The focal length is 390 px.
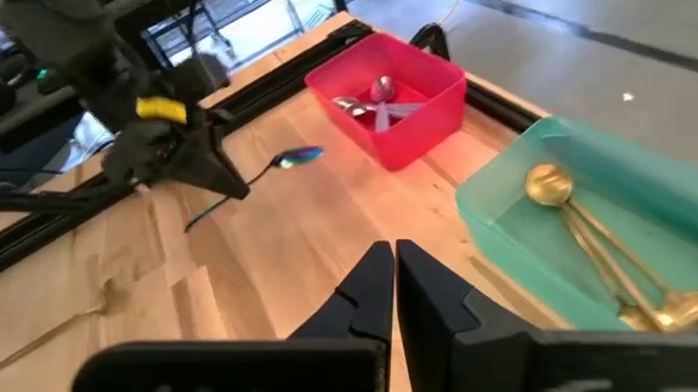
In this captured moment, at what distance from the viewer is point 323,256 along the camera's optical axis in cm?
40.2

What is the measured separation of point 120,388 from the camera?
37mm

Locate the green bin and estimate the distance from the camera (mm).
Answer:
[590, 231], 320 mm

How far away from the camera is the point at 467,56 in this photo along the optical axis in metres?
2.057

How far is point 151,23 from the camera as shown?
0.823 m

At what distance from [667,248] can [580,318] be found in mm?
101

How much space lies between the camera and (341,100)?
1.771 feet

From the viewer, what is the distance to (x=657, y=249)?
29.6cm

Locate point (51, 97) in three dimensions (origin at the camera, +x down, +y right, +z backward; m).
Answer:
(-0.202, -0.609, -0.805)

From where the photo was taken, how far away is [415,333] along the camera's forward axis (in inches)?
3.10

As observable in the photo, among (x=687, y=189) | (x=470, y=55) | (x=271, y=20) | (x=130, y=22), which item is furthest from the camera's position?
(x=271, y=20)

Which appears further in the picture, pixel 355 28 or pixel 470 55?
pixel 470 55

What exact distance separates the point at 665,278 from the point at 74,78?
48.2 cm

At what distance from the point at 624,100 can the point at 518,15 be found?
89.5cm

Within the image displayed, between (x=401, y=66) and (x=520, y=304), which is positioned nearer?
(x=520, y=304)

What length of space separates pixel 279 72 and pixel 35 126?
1.862ft

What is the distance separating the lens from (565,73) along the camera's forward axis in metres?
1.729

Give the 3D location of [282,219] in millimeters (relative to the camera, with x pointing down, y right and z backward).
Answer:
(26, -76, -456)
